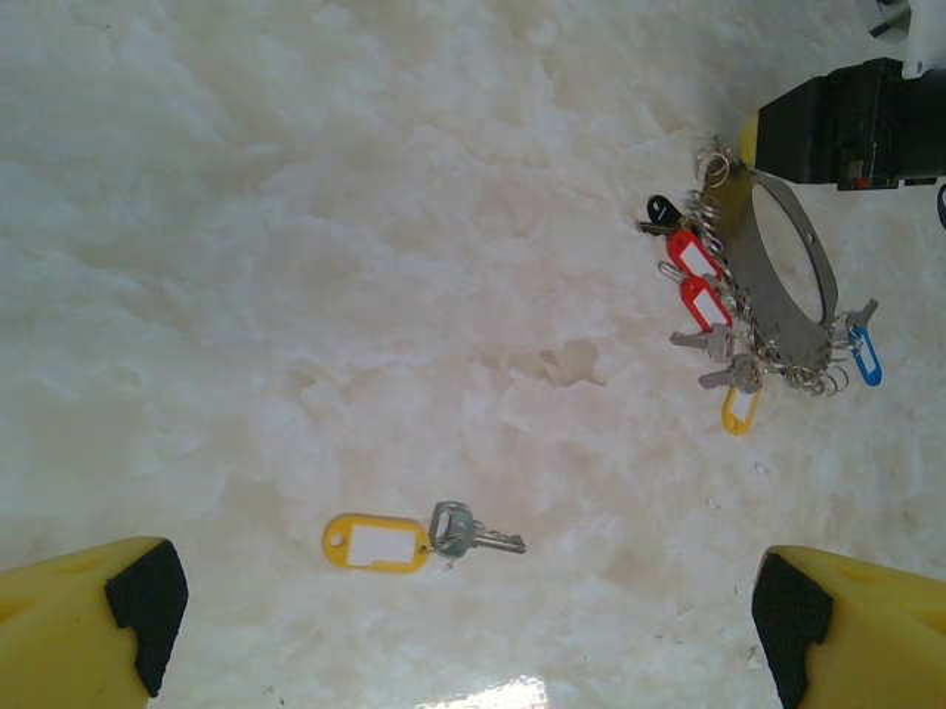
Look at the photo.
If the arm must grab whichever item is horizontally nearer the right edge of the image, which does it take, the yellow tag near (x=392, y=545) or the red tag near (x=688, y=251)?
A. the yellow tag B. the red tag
B
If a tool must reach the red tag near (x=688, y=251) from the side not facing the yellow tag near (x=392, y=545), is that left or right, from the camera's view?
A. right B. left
A
